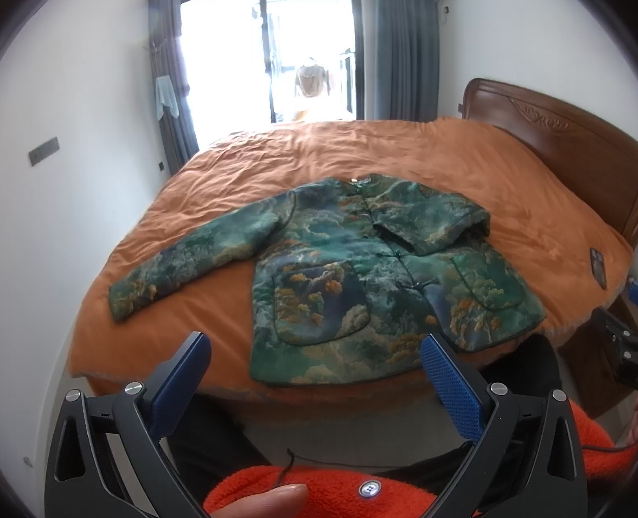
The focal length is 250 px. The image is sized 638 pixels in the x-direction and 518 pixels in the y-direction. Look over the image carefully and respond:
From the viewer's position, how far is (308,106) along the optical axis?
2.629 metres

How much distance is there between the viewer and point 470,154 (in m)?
1.069

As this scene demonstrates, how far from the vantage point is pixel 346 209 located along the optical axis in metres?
0.628

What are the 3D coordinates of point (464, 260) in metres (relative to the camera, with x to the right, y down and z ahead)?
(0.282, 0.001, 0.428)

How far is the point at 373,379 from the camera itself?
0.994ft

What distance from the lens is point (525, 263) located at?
0.463 meters

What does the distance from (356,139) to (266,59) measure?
1847 mm

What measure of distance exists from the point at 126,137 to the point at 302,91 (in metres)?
1.977

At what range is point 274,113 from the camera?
7.911 feet

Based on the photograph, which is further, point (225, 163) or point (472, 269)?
point (225, 163)

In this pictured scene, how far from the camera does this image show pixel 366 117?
96.95 inches

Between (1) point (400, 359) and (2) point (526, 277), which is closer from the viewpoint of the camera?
(1) point (400, 359)

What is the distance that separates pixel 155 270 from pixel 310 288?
0.334 m

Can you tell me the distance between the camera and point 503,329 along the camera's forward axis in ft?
1.046

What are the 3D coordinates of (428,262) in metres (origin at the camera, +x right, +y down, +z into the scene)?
(0.197, 0.006, 0.423)

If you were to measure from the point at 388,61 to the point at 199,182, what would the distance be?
90.49 inches

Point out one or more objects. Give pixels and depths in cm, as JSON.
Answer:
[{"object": "green patterned jacket", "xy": [357, 279], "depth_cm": 39.4}]

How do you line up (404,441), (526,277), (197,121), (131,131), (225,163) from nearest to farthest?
(526,277)
(404,441)
(225,163)
(131,131)
(197,121)
